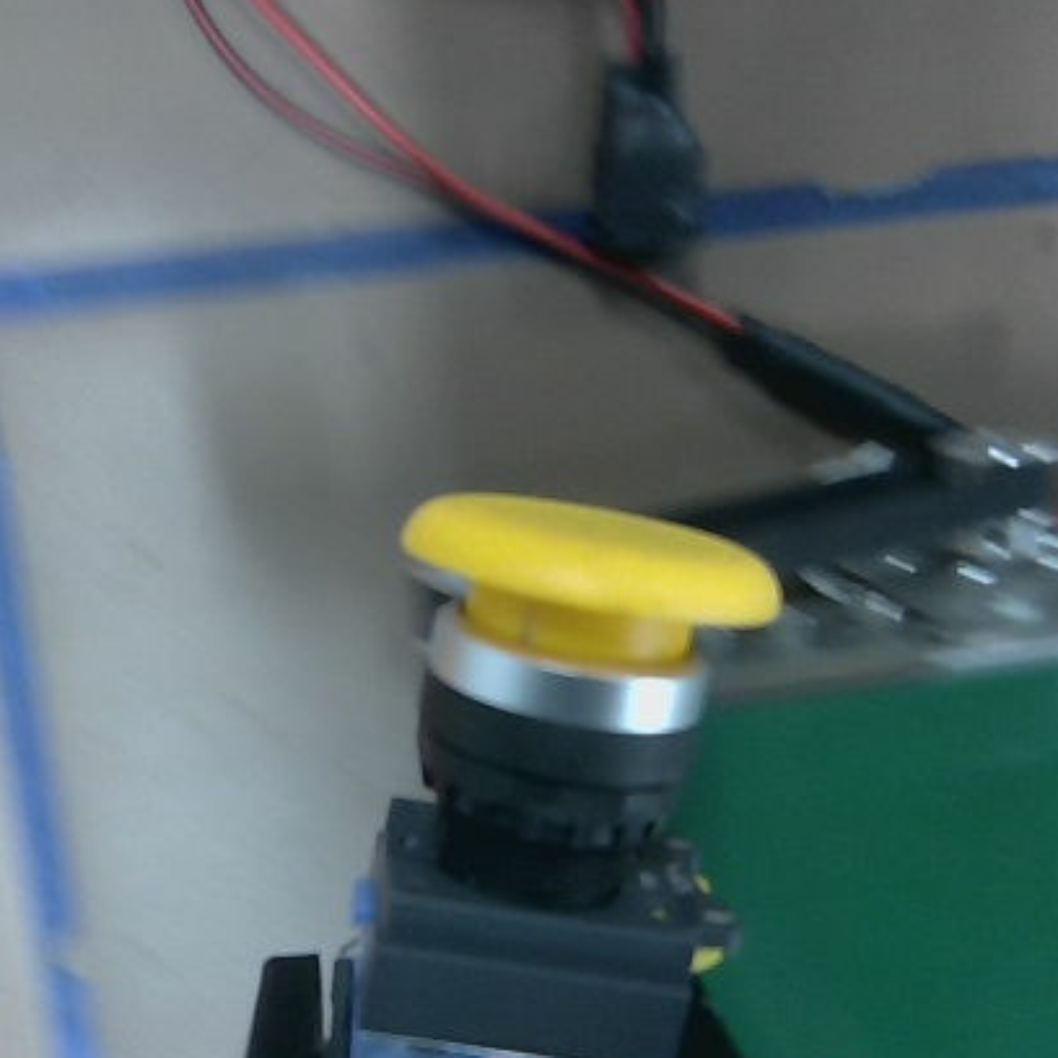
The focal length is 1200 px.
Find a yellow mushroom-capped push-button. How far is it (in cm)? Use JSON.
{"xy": [587, 587], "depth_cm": 12.4}
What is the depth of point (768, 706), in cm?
19.4
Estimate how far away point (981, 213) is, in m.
0.249
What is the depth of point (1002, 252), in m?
0.252
